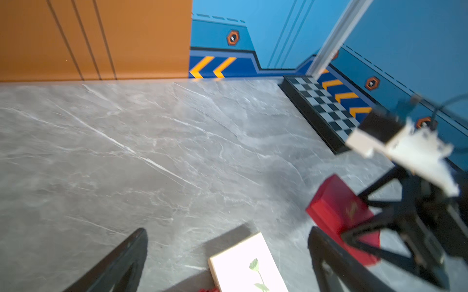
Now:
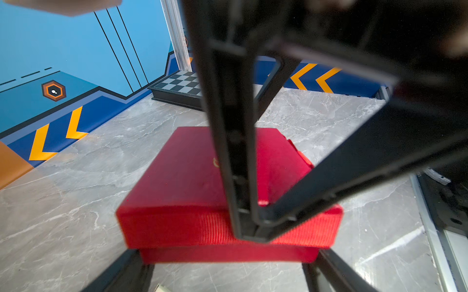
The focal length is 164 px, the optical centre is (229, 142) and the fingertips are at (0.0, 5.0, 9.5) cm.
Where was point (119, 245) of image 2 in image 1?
[232, 181]
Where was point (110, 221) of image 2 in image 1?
[229, 160]
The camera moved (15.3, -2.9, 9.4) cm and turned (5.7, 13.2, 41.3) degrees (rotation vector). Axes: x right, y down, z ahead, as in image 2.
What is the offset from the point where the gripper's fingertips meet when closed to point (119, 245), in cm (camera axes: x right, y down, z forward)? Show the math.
Same point in image 1: (232, 181)
Lens distortion: small
Corrected for the turn = (232, 181) rotated by (-5.7, -13.2, -41.3) degrees = (228, 199)
Shift in x = 228 - 119 = 109 px
Pixels from centre = 228 - 229 = -1 px
Depth = (focal length * move right - pixels from centre * move ahead) / shift = (164 * 15.3 - (-1) * 9.4) / 109 = (2509.2 - (-9.4)) / 109 = 2518.6 / 109 = 23.1 cm
Right of the camera ≈ -15.4 cm
Down from the camera ≈ 13.6 cm
From the fingertips = (right, down, depth) - fingertips = (-15.4, 13.6, 23.1) - (0.0, 5.0, 9.5) = (-15.4, 8.6, 13.6) cm
Is that point where the fingertips would close? no
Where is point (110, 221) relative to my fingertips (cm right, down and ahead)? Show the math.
Same point in image 1: (229, 160)
Lens distortion: small
Corrected for the turn = (229, 160) rotated by (-5.7, -13.2, -41.3) degrees = (212, 185)
Shift in x = 212 - 110 = 102 px
Pixels from centre = 212 - 229 = -17 px
Depth = (focal length * move right - pixels from centre * move ahead) / shift = (164 * 15.3 - (-17) * 9.4) / 102 = (2509.2 - (-159.8)) / 102 = 2669 / 102 = 26.2 cm
Right of the camera ≈ -19.0 cm
Down from the camera ≈ 11.8 cm
From the fingertips = (right, down, depth) - fingertips = (-19.0, 11.8, 26.2) - (0.0, 5.0, 9.5) = (-19.0, 6.8, 16.7) cm
Is that point where the fingertips would close? no
